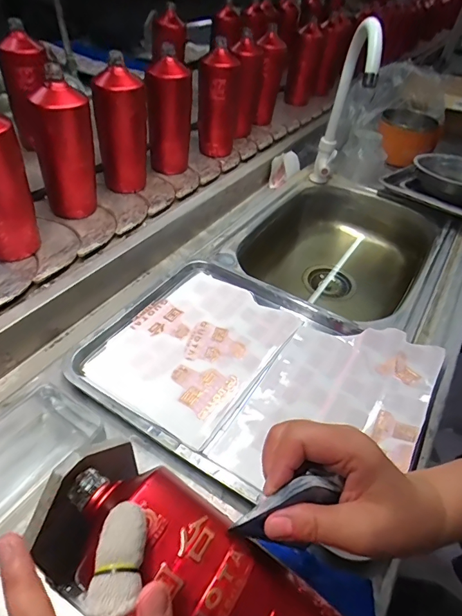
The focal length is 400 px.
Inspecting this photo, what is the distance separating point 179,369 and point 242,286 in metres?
0.18

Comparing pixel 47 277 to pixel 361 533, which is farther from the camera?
pixel 47 277

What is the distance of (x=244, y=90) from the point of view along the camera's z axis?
910 millimetres

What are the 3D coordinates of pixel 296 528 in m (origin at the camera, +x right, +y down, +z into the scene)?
(0.039, 0.133, 0.243)

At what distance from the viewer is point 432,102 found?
1250 mm

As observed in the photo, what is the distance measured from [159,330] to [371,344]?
283mm

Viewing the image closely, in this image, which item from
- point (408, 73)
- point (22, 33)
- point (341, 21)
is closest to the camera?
point (22, 33)

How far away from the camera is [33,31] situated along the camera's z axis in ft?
5.19

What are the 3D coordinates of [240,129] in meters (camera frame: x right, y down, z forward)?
(0.024, -0.425, 0.964)

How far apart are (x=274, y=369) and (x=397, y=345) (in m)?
0.17

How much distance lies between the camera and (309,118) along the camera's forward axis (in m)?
1.15

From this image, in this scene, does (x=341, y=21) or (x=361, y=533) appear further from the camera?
(x=341, y=21)

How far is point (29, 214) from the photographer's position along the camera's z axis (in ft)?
1.88

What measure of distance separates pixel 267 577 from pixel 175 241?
0.58 meters

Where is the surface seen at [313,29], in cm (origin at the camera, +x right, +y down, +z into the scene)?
(22.2, -74.5, 108.7)

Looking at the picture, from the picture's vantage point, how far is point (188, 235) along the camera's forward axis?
30.07 inches

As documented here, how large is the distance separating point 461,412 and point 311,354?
2.832ft

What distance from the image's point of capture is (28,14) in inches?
60.58

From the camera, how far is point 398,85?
3.468 ft

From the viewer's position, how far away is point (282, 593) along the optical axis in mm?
247

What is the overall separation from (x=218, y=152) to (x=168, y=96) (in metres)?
0.18

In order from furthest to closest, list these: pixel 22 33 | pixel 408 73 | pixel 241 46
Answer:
1. pixel 408 73
2. pixel 241 46
3. pixel 22 33
